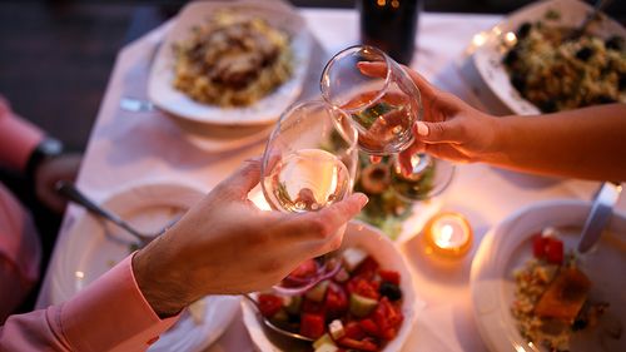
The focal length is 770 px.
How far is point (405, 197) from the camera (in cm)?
100.5
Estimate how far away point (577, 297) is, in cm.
90.9
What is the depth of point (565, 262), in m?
0.959
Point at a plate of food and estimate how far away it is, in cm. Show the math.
Location: (118, 244)
Opposite edges: (83, 212), (223, 330)
Apparent span = sqrt((223 - 83)^2 + (330 - 212)^2) = 183 px
True span ≈ 23.8 cm
Distance = focal length * true span / apparent span = 770 * 23.8 / 183 = 100.1 cm
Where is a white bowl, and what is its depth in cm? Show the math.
Location: (384, 261)
Opposite edges: (248, 331), (407, 266)
Apparent span = sqrt((407 - 248)^2 + (331 - 266)^2) = 172 px
True span ≈ 20.7 cm
Distance = focal length * true span / apparent span = 770 * 20.7 / 172 = 92.7 cm
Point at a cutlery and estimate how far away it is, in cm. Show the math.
Location: (107, 213)
Opposite edges: (55, 186), (158, 236)
Apparent span = sqrt((158 - 55)^2 + (236 - 186)^2) = 114 px
True span ≈ 15.2 cm
Distance = focal length * true span / apparent span = 770 * 15.2 / 114 = 102.7 cm
